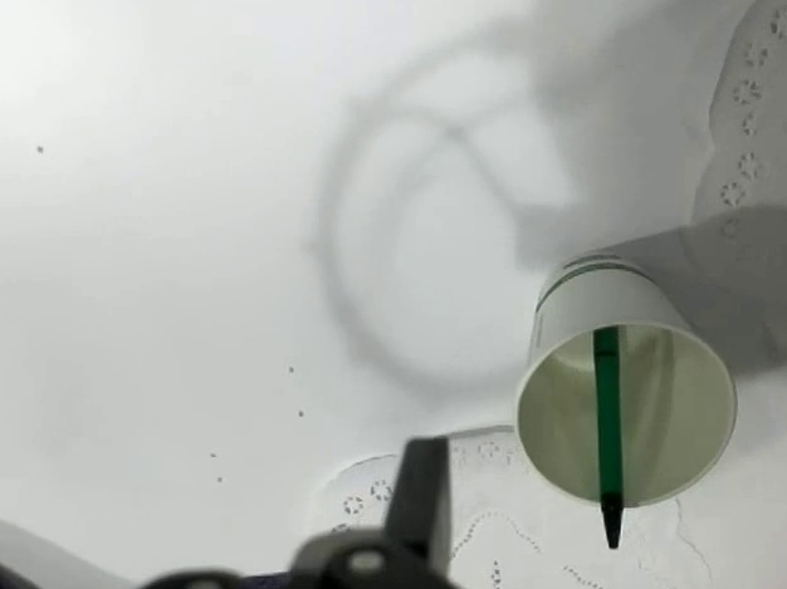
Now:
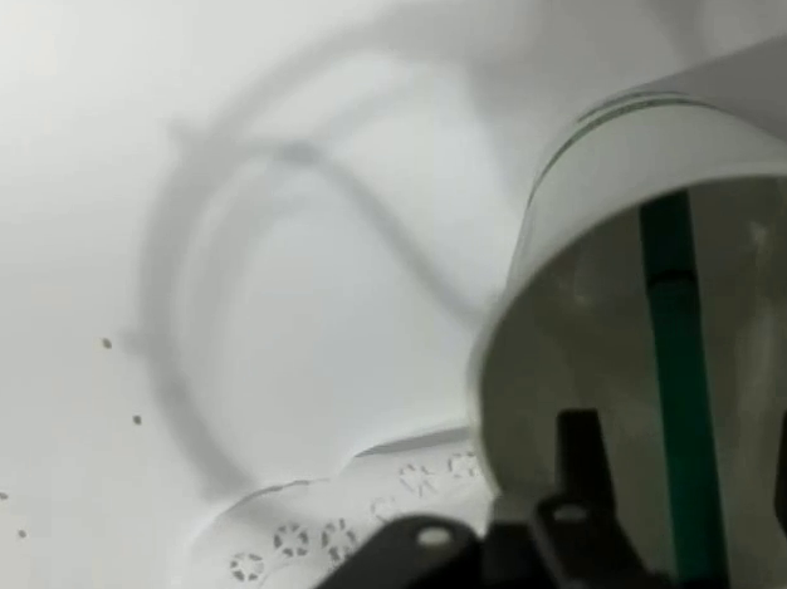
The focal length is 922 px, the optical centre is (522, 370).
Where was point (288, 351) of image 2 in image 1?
[394, 378]
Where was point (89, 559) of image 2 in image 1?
[258, 496]
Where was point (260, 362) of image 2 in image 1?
[378, 383]
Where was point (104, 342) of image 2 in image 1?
[293, 368]
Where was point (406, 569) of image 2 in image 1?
on the gripper
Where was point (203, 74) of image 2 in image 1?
[371, 233]
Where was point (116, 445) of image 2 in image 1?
[287, 427]
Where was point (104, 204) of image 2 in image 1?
[307, 294]
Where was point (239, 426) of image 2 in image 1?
[360, 419]
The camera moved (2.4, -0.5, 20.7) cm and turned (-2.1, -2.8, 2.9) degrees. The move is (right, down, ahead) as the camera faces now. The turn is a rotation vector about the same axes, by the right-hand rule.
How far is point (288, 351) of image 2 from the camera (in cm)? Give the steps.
Same point in image 1: (394, 378)
Lens distortion: small
Without the rotation = (394, 378) rotated by (2.1, 2.8, -2.9) degrees = (439, 350)
Disparity in x = 439 − 288 = 151 px
Pixels from centre = 439 − 522 = -83 px
Depth = (focal length × move right − pixels from centre × move ahead) / disparity = (922 × 2.4 − (-83) × 20.7) / 151 = (2212.8 − (-1718.1)) / 151 = 3930.9 / 151 = 26.0 cm
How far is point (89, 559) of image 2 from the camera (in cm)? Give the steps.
Same point in image 1: (258, 496)
Lens distortion: small
Without the rotation = (258, 496) rotated by (2.1, 2.8, -2.9) degrees = (313, 472)
Disparity in x = 313 − 89 = 224 px
Pixels from centre = 313 − 522 = -209 px
Depth = (focal length × move right − pixels from centre × move ahead) / disparity = (922 × 2.4 − (-209) × 20.7) / 224 = (2212.8 − (-4326.3)) / 224 = 6539.1 / 224 = 29.2 cm
